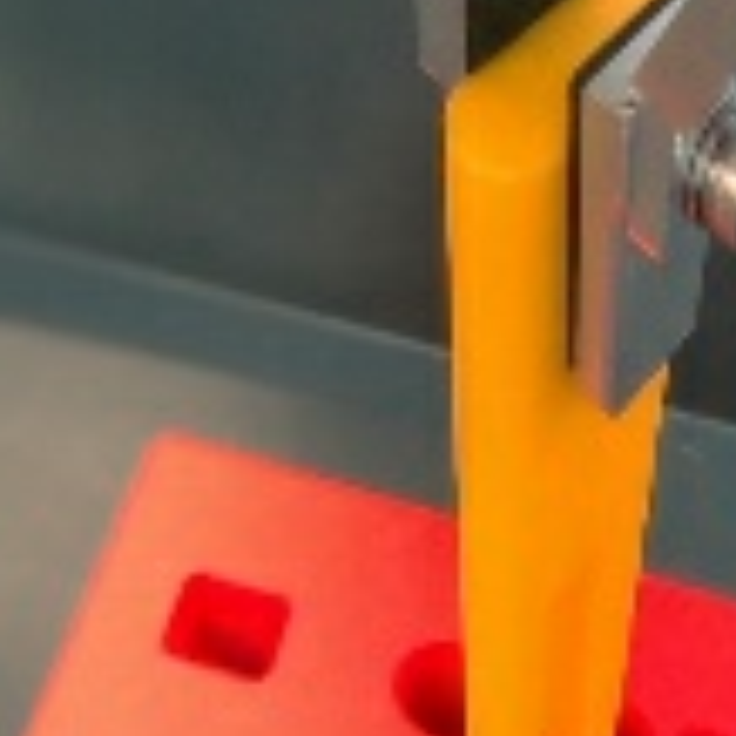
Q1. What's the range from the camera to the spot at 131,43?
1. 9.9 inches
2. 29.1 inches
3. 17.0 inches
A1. 3

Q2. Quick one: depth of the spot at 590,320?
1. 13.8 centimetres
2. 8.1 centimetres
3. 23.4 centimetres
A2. 1

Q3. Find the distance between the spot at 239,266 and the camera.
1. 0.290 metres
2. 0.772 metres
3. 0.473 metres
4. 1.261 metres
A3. 3

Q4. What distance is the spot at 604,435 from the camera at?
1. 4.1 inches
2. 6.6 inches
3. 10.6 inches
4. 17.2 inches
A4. 2

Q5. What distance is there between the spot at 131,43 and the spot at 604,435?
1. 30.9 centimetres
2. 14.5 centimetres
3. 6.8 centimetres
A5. 1

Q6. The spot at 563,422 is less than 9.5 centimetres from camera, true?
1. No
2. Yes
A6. 1

